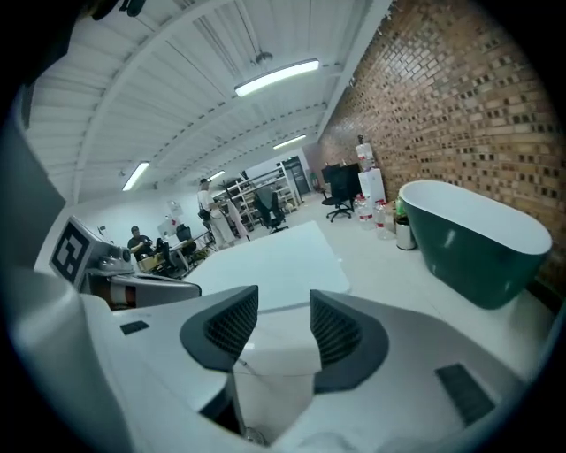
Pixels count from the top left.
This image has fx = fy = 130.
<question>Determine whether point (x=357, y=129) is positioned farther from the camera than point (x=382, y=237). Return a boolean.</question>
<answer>True</answer>
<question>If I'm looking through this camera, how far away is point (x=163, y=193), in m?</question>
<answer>3.33 metres.</answer>
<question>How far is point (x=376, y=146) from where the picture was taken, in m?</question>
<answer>1.69 metres.</answer>
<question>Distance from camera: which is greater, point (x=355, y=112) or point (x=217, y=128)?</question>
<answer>Point (x=217, y=128).</answer>
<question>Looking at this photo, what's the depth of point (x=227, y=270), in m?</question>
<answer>0.59 metres.</answer>
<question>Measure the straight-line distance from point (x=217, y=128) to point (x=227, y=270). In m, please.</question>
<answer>3.23 metres.</answer>
